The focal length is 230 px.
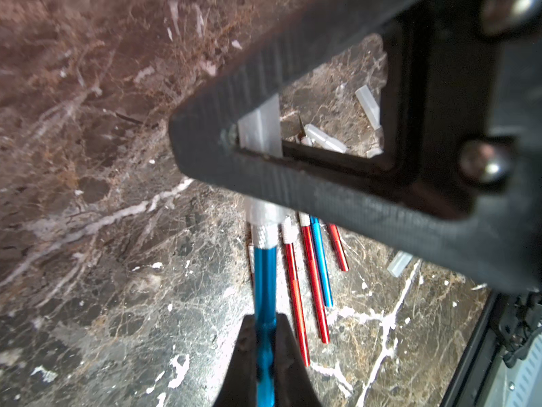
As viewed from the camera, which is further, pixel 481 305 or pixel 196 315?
pixel 481 305

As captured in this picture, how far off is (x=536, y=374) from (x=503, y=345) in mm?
82

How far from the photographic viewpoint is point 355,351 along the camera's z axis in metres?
0.214

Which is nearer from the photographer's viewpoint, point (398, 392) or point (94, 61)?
point (94, 61)

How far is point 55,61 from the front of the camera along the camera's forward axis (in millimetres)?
137

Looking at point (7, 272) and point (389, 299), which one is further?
point (389, 299)

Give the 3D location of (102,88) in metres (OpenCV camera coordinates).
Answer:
(-0.111, -0.072, 0.146)

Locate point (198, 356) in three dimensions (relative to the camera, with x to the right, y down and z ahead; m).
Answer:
(-0.053, 0.103, 0.165)

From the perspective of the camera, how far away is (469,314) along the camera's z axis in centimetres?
27.2

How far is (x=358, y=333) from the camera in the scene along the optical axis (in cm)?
21.5

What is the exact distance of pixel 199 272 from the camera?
167 millimetres

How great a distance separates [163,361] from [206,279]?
57mm

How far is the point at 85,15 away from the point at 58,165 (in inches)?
3.71

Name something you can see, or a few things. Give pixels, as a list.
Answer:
- clear cap (262, 132)
- blue knife (264, 274)

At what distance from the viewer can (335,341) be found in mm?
207

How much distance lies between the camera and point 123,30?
0.494 ft

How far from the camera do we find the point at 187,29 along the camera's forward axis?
0.166 metres

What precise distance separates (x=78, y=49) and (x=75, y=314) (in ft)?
0.518
